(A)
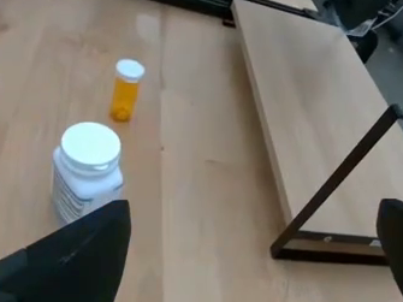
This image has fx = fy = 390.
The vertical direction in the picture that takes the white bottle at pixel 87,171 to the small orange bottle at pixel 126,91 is up.
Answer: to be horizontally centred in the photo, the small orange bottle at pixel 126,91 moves right.
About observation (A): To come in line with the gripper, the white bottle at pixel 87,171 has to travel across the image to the right.
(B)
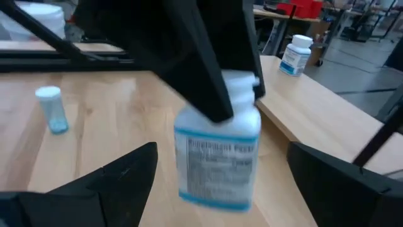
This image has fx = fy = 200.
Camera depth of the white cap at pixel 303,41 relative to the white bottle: farther.
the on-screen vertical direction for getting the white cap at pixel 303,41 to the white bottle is down
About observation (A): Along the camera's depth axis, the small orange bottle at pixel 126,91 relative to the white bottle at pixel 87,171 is farther.
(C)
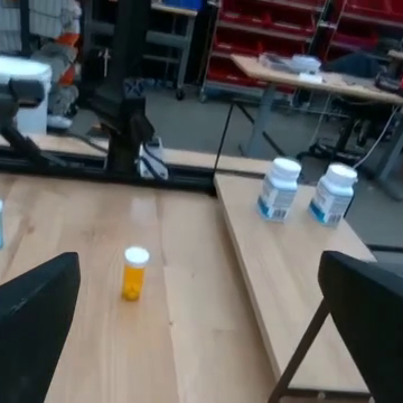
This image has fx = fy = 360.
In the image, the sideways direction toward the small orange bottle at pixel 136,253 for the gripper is left.
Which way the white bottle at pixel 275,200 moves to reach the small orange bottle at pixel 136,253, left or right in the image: left.
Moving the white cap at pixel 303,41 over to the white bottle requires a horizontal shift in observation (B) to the left.
